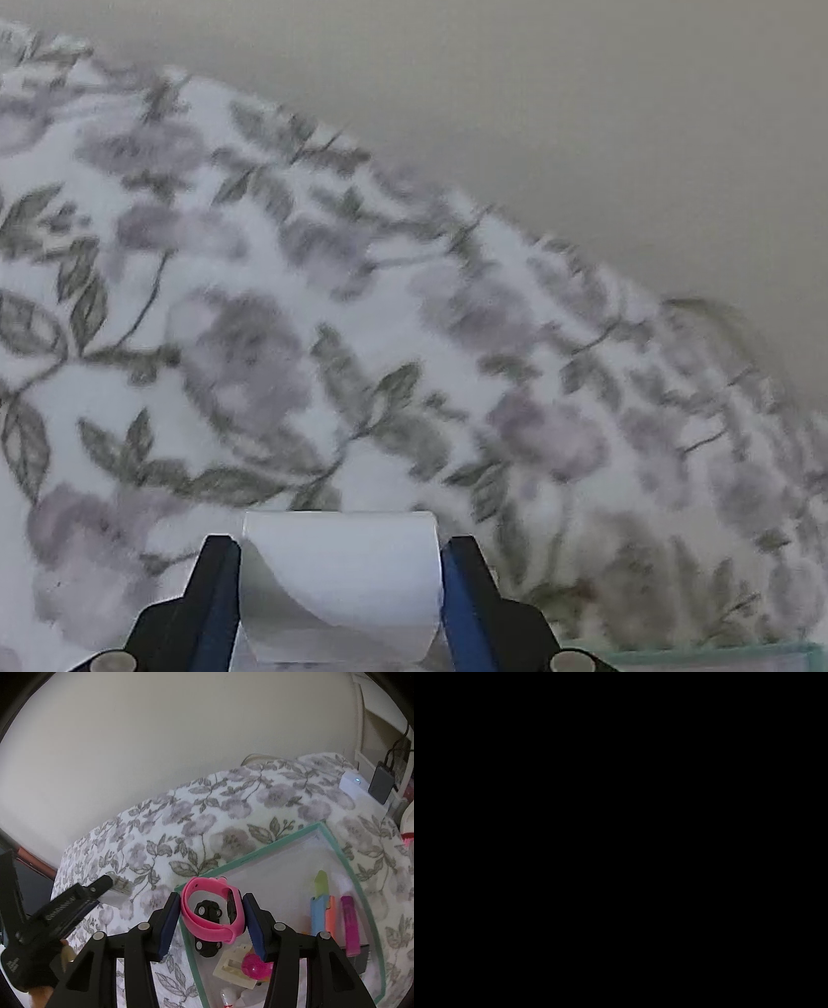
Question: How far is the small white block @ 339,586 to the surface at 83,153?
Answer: 29.8 cm

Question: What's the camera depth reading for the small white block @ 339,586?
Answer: 10.0 cm

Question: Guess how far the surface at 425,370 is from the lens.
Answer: 29.3 cm

